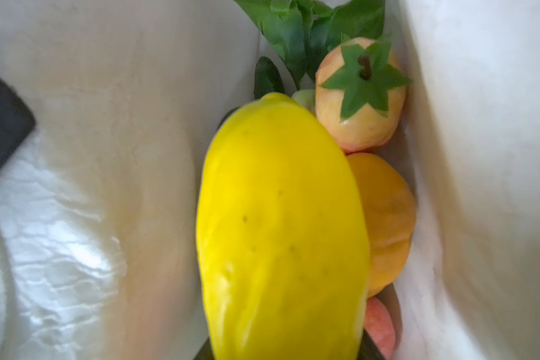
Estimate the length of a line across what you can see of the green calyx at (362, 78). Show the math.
Real span ≈ 3.9 cm
Edges: (345, 44), (382, 116)
Span in pixels = √((382 − 345)² + (116 − 44)²) = 81 px
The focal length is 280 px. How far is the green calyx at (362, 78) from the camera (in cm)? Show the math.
Distance from the camera = focal length × real span ÷ span in pixels = 280 × 3.9 ÷ 81 = 13.5 cm
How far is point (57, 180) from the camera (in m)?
0.089
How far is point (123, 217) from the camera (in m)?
0.106
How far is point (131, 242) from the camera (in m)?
0.110
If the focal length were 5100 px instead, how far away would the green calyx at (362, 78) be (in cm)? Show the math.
Distance from the camera = focal length × real span ÷ span in pixels = 5100 × 3.9 ÷ 81 = 245.6 cm
